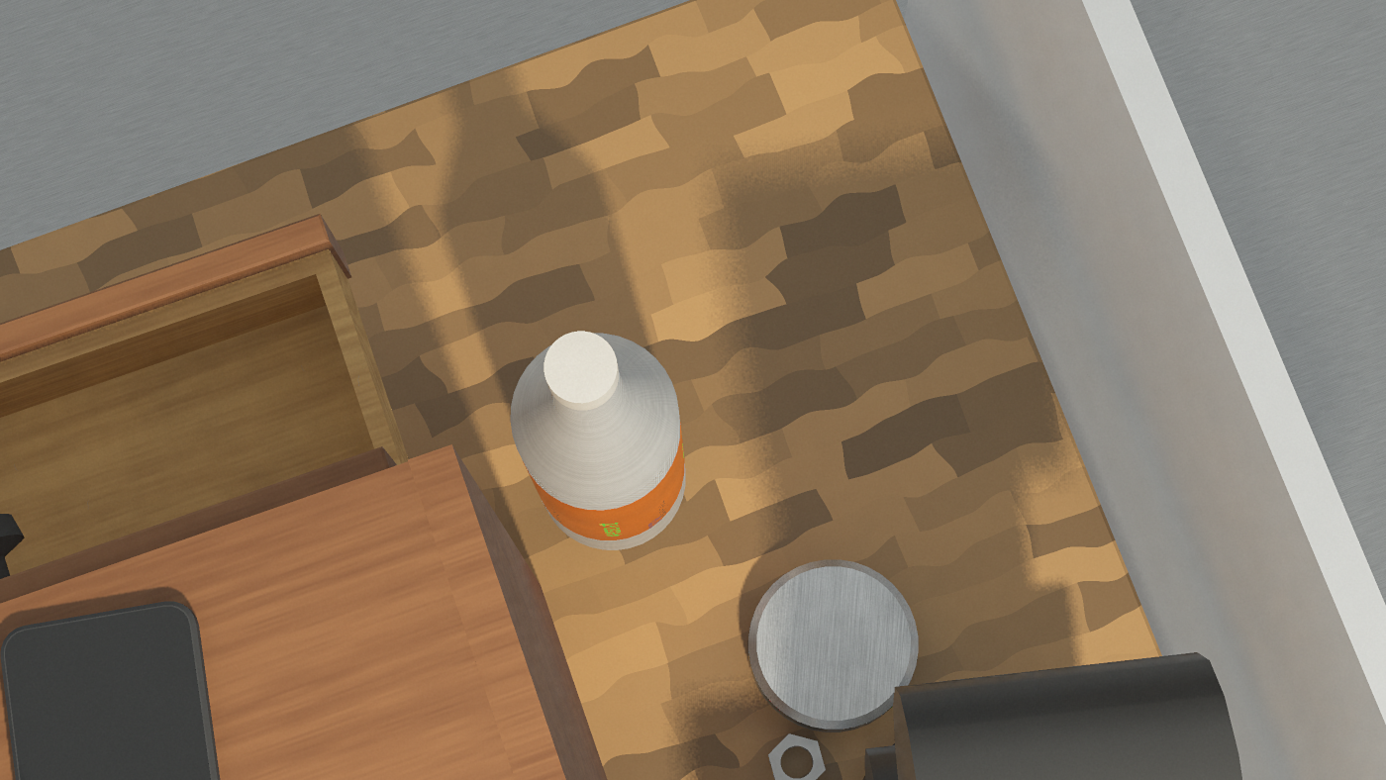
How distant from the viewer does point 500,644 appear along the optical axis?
0.937 m

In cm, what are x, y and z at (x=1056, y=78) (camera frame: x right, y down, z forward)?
(17.7, -15.2, 131.9)

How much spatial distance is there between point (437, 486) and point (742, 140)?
526 millimetres

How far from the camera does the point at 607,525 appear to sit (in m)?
1.297

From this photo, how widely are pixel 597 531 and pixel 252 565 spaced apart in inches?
15.39

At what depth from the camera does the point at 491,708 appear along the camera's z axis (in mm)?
933

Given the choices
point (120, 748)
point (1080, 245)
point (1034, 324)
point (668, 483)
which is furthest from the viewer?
point (1034, 324)

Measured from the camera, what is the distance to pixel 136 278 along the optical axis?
3.513 ft

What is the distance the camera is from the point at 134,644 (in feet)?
3.055

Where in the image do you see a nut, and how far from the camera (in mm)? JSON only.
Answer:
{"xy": [803, 744], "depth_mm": 1361}

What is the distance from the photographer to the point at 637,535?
1.355 m

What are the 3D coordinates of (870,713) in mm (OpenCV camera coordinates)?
(88, 160, 1343)

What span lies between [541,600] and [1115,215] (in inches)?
13.15

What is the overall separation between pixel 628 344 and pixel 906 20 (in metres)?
0.517

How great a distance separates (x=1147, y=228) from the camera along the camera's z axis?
1.248 m

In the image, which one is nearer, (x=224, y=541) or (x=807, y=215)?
(x=224, y=541)

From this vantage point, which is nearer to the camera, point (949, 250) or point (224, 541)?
point (224, 541)

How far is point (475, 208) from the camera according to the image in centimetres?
142.8
